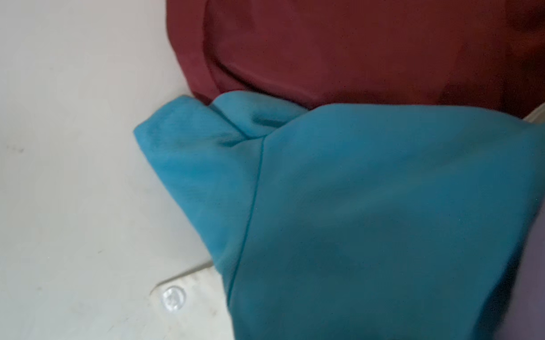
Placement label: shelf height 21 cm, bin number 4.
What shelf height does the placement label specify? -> The label specifies a shelf height of 21 cm.
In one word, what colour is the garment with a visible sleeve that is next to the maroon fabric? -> Blue
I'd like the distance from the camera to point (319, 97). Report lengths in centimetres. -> 14.9 cm
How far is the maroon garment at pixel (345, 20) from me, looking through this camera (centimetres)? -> 15.6 cm
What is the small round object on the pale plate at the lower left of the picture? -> A bolt head
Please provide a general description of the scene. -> Several pieces of fabric lie close together against a plain white surface. One is a garment with a visible sleeve and seam, and the others are of different colours. A small fixture is partly visible near the lower edge.
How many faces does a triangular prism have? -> A triangular prism has five faces.
